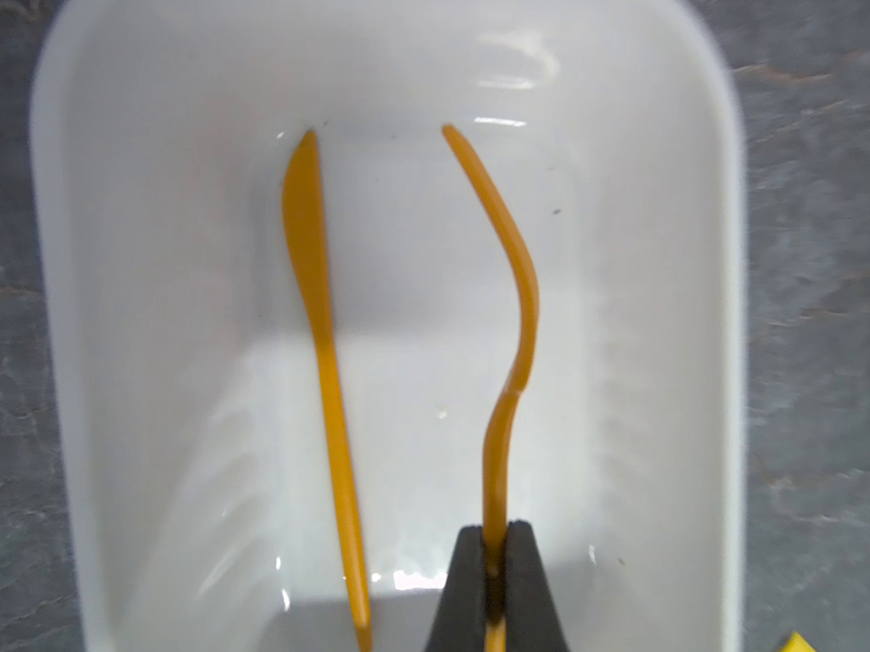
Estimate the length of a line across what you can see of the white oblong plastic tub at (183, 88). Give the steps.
Actual size ~ 16.3 cm
Edges: (52, 335), (741, 335)
Apparent size = 741 - 52 = 689 px
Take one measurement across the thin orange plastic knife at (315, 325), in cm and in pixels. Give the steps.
Actual size ~ 15.4 cm
Edges: (296, 148), (344, 573)
Apparent size = sqrt((344 - 296)**2 + (573 - 148)**2) = 428 px
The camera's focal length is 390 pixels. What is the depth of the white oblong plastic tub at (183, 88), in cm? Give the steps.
Distance from the camera = focal length * actual size / apparent size = 390 * 16.3 / 689 = 9.2 cm
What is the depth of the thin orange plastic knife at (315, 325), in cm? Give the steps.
Distance from the camera = focal length * actual size / apparent size = 390 * 15.4 / 428 = 14.0 cm
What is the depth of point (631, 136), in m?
0.127
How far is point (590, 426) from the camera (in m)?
0.165
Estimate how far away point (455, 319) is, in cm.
15.7
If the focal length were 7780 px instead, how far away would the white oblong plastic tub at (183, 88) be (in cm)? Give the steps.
Distance from the camera = focal length * actual size / apparent size = 7780 * 16.3 / 689 = 184.1 cm
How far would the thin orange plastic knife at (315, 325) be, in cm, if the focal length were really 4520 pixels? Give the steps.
Distance from the camera = focal length * actual size / apparent size = 4520 * 15.4 / 428 = 162.6 cm
